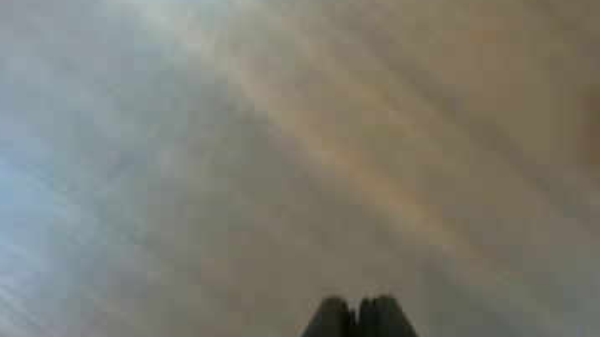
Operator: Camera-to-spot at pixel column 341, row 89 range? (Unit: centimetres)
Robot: 20.3 cm
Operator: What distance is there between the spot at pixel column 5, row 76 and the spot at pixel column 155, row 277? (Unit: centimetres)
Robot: 9.3 cm
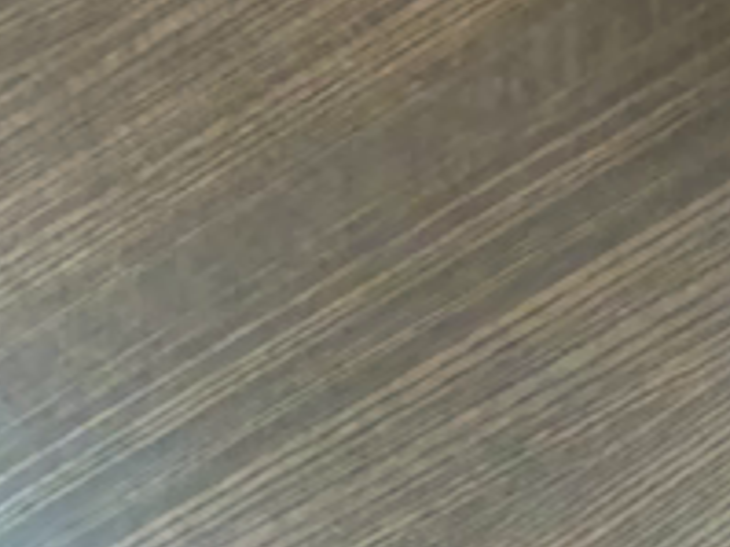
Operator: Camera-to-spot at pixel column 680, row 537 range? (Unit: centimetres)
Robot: 27.8 cm
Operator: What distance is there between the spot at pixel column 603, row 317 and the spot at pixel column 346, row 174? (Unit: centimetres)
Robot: 6.8 cm
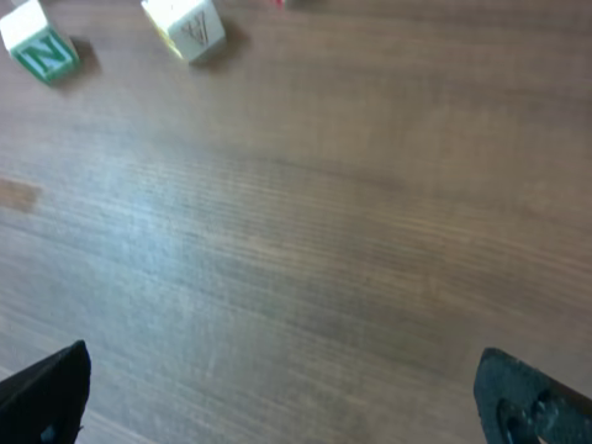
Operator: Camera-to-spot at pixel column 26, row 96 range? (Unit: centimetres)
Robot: 25.7 cm
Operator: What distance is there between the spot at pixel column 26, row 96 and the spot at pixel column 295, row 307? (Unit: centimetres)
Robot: 23.0 cm
